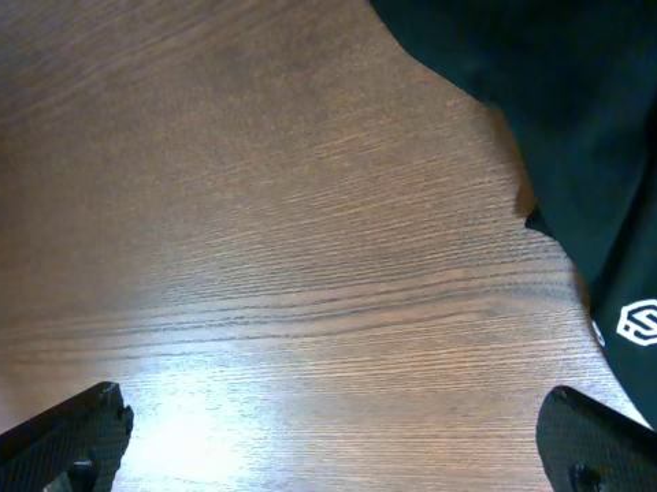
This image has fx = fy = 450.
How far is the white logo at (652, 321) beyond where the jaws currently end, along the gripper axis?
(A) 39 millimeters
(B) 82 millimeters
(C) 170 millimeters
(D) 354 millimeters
B
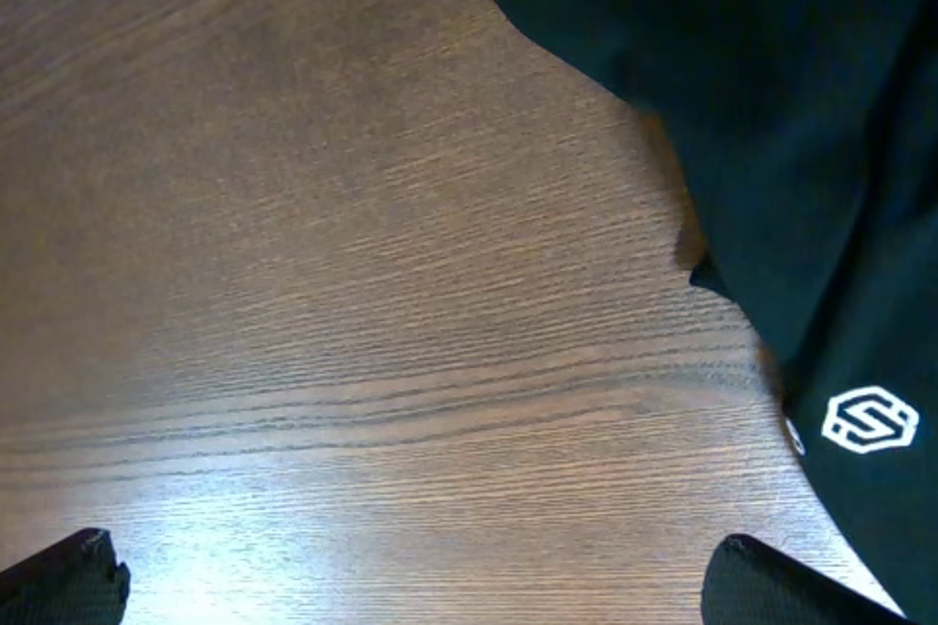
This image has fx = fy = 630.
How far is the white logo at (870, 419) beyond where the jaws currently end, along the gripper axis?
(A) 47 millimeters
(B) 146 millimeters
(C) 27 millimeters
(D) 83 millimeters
D
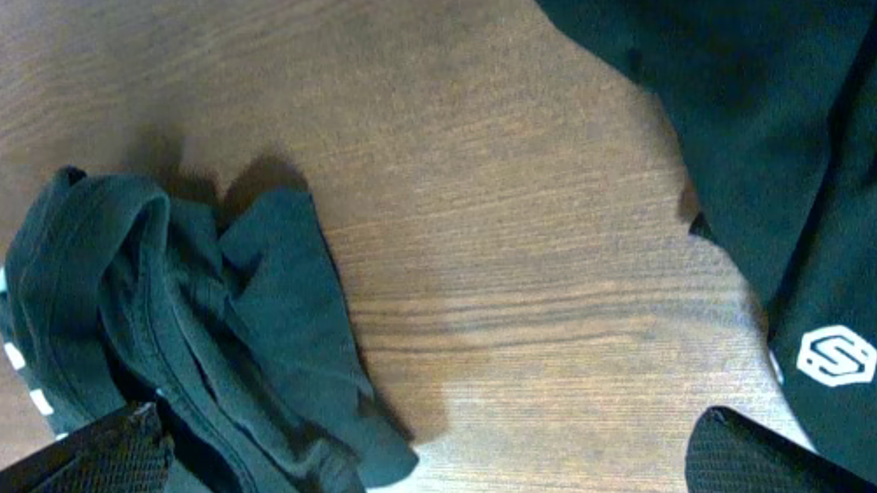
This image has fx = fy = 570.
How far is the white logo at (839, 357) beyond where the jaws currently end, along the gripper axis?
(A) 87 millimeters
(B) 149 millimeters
A
